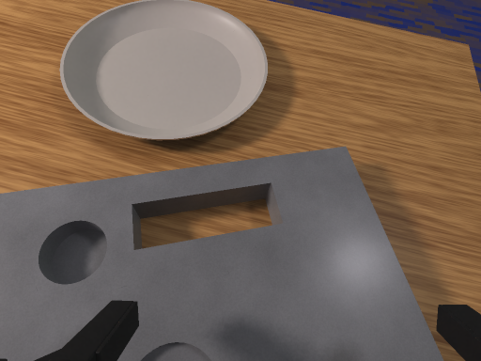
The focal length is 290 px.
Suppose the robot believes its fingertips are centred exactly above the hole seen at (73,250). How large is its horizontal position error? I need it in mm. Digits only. 101
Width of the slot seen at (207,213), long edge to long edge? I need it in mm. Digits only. 26
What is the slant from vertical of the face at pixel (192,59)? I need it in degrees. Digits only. 90
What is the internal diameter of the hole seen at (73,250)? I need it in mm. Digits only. 32
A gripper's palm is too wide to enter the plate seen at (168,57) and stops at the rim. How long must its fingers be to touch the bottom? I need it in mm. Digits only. 15
